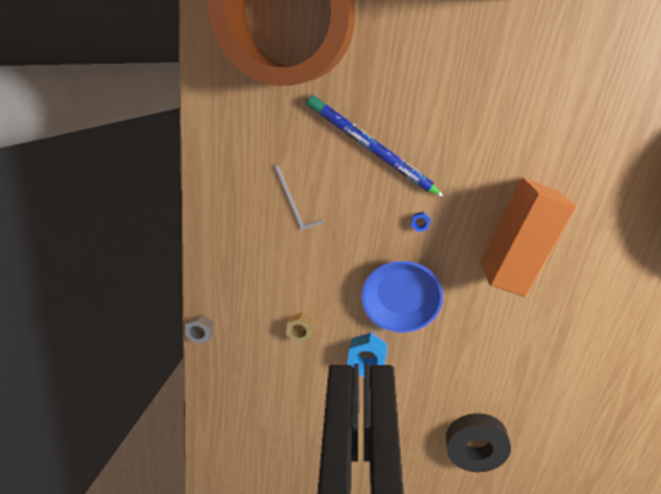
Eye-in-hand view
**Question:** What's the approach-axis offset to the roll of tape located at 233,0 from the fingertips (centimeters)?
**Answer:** Roughly 28.0 centimeters ahead of the tips.

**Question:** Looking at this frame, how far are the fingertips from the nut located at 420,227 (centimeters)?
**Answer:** Roughly 28.3 centimeters.

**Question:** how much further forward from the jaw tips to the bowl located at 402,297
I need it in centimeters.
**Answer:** 25.9 centimeters from the fingertips.

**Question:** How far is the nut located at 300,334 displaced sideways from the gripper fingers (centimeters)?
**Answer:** That's 6.7 centimeters to the left.

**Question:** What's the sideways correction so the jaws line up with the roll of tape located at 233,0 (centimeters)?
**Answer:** Maybe 9.6 centimeters to the left.

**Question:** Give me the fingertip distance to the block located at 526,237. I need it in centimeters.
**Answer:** Close to 26.3 centimeters.

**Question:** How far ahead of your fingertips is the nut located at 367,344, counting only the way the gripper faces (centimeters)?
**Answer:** Approx. 23.9 centimeters.

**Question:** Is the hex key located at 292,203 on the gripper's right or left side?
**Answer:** I'd say left.

